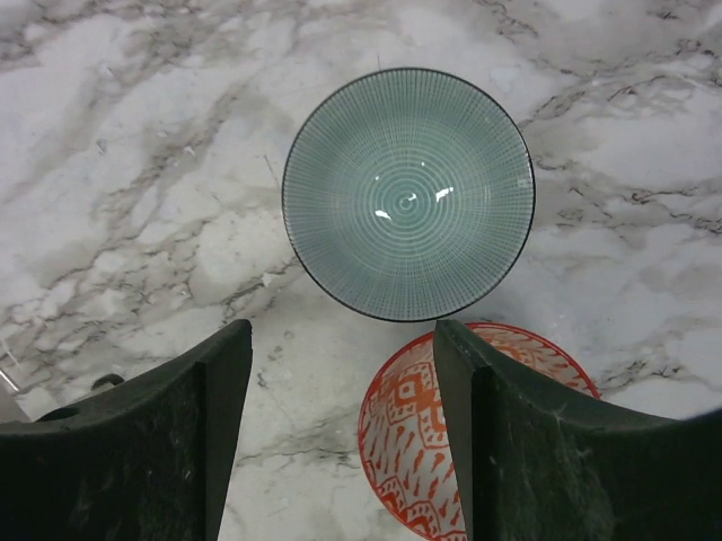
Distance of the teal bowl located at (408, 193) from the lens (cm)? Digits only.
25.0
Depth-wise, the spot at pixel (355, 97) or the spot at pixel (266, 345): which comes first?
spot at pixel (355, 97)
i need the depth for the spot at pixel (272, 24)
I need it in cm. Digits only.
25.3
